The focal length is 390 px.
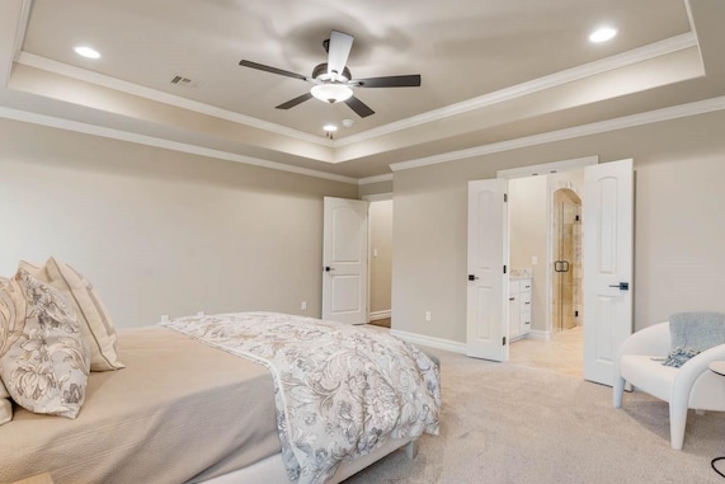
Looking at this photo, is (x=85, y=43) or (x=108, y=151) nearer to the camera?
(x=85, y=43)

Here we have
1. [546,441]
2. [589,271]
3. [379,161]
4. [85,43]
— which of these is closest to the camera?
[546,441]

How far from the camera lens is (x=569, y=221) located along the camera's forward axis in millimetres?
6867

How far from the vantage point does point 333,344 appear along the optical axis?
2.01m

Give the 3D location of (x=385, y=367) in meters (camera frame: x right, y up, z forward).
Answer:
(0.12, -0.66, 2.06)

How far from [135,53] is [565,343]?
5.97 meters

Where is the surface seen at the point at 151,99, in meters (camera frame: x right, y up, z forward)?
(-2.08, 1.41, 3.98)

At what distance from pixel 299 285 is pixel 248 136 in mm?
2260

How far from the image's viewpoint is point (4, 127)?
3744 millimetres

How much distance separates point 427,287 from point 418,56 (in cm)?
300

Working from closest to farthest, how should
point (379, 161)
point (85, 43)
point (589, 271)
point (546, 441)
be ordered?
point (546, 441) → point (85, 43) → point (589, 271) → point (379, 161)

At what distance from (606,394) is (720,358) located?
3.71ft

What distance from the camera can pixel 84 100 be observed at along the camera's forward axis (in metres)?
3.60

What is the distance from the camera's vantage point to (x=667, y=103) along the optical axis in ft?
10.8

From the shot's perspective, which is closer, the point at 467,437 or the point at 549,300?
the point at 467,437

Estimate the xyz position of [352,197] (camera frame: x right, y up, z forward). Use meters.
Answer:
(-0.17, 0.76, 6.80)

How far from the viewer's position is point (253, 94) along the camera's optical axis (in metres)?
3.97

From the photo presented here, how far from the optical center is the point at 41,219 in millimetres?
3878

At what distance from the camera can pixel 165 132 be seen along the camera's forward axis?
4.31 meters

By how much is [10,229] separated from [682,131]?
6.11 meters

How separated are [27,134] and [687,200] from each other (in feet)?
19.8

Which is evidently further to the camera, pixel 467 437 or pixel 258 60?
pixel 258 60

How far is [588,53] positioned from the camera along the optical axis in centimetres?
308
